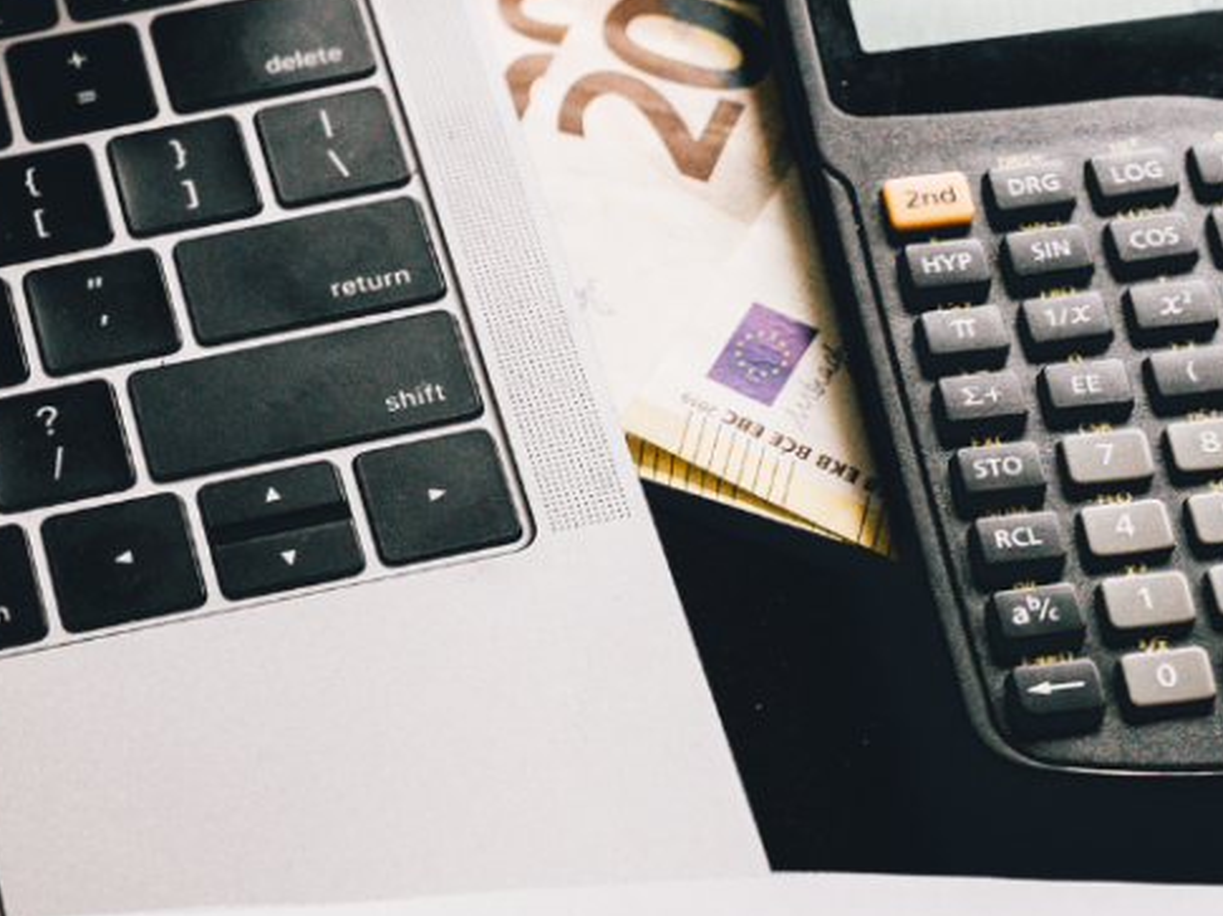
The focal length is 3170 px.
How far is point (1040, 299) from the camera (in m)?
0.390
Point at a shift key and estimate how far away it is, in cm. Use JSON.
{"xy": [301, 397], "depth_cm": 38.8}
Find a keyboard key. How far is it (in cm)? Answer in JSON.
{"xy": [306, 271], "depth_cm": 39.4}
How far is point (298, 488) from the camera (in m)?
0.383
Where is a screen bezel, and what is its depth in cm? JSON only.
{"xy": [1067, 49], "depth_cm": 40.5}
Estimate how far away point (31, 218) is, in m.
0.398
